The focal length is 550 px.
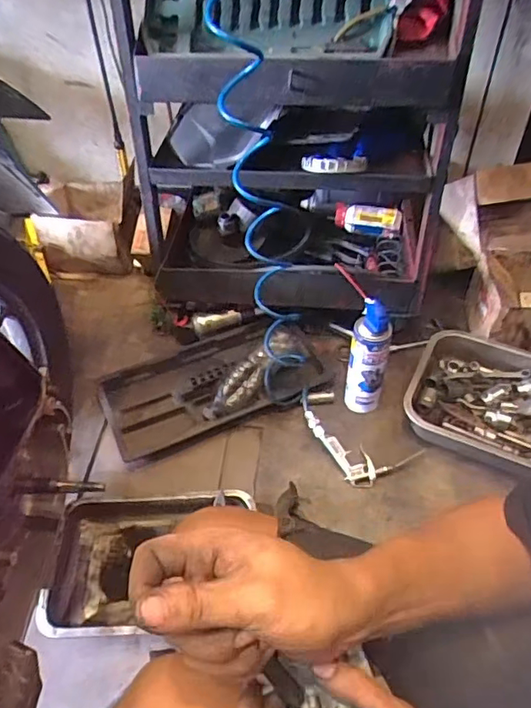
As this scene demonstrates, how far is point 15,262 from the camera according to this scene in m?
0.76

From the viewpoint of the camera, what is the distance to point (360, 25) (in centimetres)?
85.4

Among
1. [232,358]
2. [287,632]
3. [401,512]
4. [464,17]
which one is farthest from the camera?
[232,358]

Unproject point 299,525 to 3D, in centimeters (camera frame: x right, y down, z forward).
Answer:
(2.9, 14.6, 47.0)

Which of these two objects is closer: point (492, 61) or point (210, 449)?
point (210, 449)

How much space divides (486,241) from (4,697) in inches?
46.63

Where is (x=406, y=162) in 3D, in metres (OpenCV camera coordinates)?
(0.269, -0.364, 1.048)

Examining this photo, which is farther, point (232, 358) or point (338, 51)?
point (232, 358)

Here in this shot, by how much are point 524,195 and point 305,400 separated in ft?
2.17

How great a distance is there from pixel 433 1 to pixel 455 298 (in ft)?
2.52

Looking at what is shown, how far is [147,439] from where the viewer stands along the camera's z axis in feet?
3.37

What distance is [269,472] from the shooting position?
39.06 inches

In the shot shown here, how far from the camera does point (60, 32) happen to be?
144.0 centimetres

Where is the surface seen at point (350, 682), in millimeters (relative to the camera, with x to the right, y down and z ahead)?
(50, 192, 322)

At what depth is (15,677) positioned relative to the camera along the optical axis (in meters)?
0.38

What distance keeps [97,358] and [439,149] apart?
82.6cm

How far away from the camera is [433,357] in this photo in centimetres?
111.4

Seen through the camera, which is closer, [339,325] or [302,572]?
[302,572]

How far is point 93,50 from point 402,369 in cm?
115.6

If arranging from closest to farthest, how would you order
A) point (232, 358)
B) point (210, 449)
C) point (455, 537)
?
point (455, 537)
point (210, 449)
point (232, 358)

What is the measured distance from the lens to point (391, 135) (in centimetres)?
95.8

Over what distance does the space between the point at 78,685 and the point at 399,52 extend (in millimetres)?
1065

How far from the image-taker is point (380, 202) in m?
1.27
